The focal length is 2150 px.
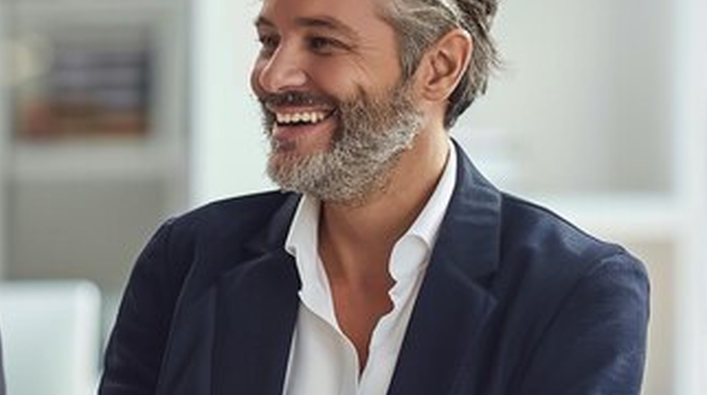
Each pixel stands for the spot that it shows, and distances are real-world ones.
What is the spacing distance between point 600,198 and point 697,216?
0.78 feet

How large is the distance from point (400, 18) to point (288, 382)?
384 mm

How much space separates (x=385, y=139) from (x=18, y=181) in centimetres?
390

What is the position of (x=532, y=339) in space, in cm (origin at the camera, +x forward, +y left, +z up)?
(208, -17, -14)

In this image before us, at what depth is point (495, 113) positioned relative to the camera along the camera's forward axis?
4326 millimetres

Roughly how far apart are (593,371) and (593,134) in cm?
234

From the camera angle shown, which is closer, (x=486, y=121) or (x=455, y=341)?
(x=455, y=341)

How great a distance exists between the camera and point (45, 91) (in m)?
5.95

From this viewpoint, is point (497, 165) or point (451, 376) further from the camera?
point (497, 165)

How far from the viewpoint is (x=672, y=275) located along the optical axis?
418 cm

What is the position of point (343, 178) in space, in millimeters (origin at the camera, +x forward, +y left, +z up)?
(2157, 10, 19)

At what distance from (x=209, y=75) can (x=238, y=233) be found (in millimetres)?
1729

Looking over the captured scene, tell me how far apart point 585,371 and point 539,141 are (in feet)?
7.59

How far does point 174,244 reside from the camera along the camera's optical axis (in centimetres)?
228

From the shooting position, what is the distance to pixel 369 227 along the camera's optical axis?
87.8 inches

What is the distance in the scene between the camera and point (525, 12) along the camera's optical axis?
432cm

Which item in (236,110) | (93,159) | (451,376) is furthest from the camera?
(93,159)

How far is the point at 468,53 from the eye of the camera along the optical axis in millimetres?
2231

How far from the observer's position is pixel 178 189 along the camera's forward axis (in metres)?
5.95

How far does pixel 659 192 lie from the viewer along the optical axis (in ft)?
14.1

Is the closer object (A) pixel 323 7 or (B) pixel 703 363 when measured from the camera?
(A) pixel 323 7

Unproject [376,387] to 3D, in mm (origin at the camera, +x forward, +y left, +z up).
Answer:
(2113, -22, -186)

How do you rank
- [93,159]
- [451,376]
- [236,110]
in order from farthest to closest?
[93,159]
[236,110]
[451,376]
